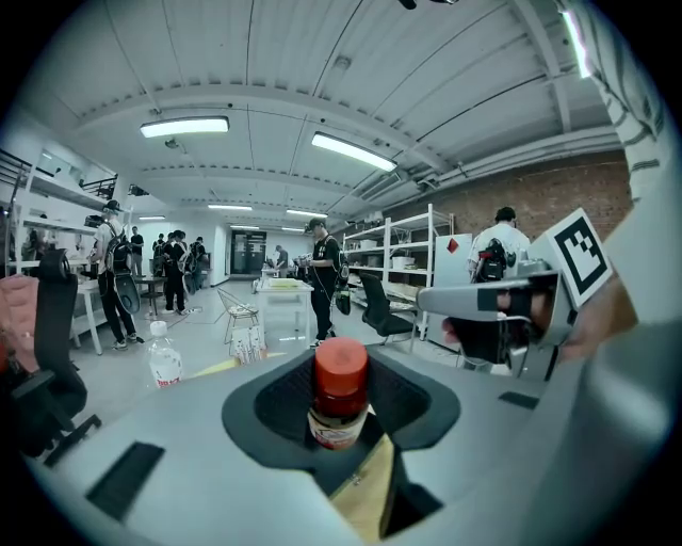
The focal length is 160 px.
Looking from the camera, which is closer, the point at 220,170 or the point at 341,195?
the point at 220,170

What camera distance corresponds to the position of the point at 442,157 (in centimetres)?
202.8

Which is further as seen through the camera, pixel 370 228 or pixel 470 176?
pixel 370 228

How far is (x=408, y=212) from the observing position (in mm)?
3192

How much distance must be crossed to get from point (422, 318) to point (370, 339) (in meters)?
0.904

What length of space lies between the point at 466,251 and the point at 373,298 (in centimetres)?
128.3

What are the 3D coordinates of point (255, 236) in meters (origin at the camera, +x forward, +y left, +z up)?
(5.033, 2.909, 1.202)

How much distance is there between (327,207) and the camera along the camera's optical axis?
4808 millimetres

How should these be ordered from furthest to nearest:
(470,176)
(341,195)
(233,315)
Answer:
(341,195) → (470,176) → (233,315)

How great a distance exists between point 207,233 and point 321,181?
4.104m

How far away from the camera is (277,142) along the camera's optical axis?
77.43 inches

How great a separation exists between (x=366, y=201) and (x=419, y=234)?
1435 mm

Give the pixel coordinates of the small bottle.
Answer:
[339,397]

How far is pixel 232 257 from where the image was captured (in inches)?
193.62

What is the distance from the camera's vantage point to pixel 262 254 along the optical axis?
5.180 metres

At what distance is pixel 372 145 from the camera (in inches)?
79.83

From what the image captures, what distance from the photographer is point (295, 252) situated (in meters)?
5.391

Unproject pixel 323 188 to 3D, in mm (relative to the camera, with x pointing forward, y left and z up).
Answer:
(3282, 375, 1831)
